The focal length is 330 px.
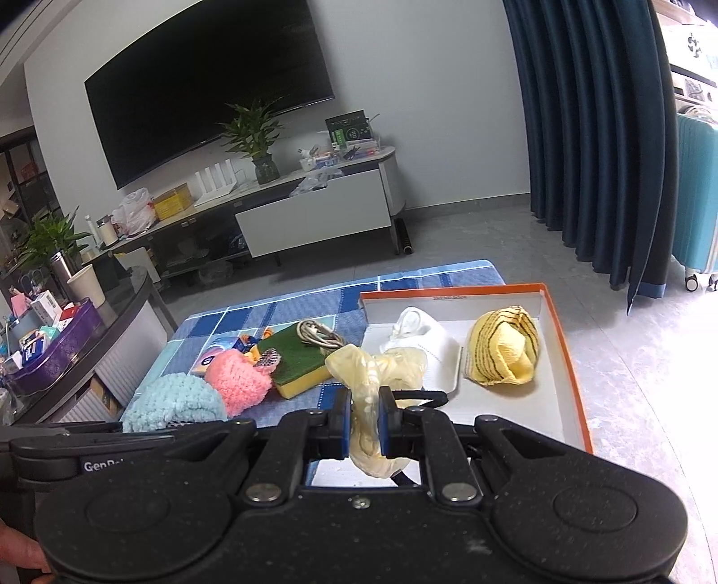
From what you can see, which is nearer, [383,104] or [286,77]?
[286,77]

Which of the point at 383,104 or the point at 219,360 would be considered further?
the point at 383,104

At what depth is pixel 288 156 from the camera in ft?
4.92

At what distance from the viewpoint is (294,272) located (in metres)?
1.60

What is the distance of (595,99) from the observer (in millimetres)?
732

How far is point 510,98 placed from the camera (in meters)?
1.30

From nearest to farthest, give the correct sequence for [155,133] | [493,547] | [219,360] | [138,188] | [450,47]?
[493,547], [219,360], [450,47], [155,133], [138,188]

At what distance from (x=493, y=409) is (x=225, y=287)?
5.394 feet

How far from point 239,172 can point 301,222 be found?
63.2cm

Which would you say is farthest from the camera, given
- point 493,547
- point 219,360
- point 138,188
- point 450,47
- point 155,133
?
point 138,188

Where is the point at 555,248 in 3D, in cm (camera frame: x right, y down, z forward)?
(83.7, -28.8, 125.6)

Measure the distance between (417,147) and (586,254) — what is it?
3.177ft

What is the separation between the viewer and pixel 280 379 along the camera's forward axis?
14.40 inches

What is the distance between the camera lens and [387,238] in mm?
1661

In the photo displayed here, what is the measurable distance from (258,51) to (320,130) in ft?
1.75

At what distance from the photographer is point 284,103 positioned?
133.3cm

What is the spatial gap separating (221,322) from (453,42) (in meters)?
1.60

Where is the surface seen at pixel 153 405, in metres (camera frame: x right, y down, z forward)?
(-0.127, 0.055, 0.171)

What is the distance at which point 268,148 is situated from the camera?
1.37m

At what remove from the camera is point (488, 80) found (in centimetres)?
125.8

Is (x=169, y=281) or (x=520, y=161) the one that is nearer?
(x=520, y=161)

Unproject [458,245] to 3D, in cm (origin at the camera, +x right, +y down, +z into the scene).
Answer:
(43.7, -31.2, 145.6)

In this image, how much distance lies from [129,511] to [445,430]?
76 millimetres
